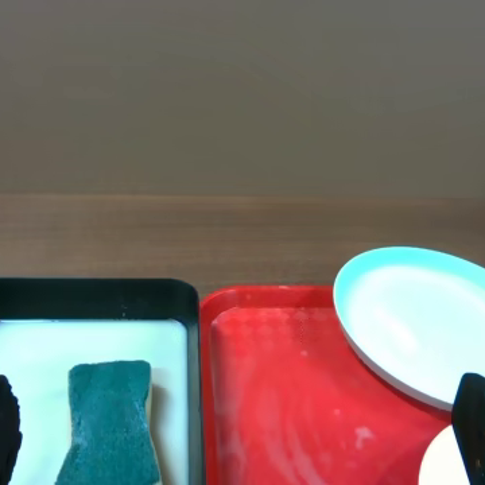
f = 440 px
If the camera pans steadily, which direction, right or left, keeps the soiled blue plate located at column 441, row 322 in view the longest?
Right
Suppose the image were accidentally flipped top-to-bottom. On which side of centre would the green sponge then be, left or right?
Left
